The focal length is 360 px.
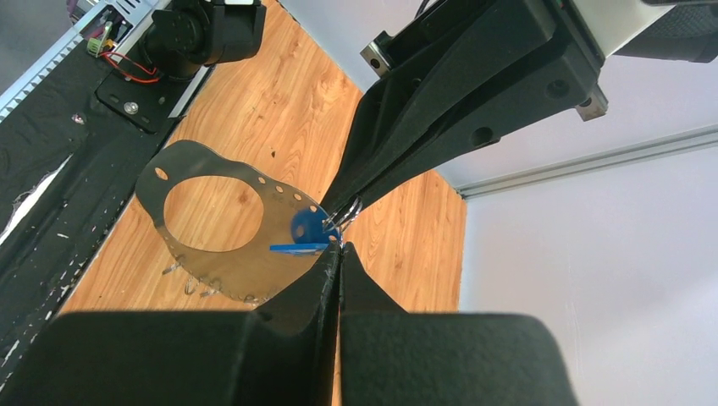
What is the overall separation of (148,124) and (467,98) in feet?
1.266

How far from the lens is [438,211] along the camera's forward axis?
2.877ft

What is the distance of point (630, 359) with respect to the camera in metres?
0.624

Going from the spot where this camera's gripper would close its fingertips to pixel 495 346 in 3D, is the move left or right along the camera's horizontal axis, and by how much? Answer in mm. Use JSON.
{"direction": "right", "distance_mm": 18}

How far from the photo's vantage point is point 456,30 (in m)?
0.151

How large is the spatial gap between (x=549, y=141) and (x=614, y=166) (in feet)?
0.495

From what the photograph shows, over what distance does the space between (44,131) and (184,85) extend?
0.520 feet

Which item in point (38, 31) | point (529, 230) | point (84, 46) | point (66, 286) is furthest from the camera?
point (529, 230)

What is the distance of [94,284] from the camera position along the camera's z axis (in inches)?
13.79

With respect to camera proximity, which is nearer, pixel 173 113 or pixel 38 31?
pixel 38 31

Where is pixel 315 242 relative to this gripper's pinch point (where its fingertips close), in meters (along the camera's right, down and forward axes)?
(-0.012, -0.001, 0.015)

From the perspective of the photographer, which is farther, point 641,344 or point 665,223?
point 665,223

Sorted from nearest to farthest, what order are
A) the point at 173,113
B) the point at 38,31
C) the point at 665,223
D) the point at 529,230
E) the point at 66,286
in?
the point at 66,286
the point at 38,31
the point at 173,113
the point at 665,223
the point at 529,230

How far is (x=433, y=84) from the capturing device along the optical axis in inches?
5.75

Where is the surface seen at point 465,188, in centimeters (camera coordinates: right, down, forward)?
(30.8, -3.6, 102.2)

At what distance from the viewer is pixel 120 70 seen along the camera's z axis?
1.301ft

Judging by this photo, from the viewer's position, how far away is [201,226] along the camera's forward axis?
0.441 metres

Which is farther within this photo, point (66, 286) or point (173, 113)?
point (173, 113)

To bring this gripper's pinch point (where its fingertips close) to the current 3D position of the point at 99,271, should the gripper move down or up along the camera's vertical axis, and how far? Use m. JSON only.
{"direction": "down", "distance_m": 0.050}

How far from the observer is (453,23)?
15.4cm

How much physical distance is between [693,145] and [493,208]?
41.8cm

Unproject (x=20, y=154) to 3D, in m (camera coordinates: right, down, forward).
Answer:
(-0.303, -0.042, 0.326)

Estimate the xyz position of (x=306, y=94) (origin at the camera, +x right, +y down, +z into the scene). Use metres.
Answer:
(-0.083, -0.183, 0.623)

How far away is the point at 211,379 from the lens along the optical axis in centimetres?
3.0

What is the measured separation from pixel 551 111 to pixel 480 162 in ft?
2.743

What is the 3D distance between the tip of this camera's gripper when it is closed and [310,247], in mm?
19

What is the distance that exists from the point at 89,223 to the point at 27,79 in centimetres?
14.7
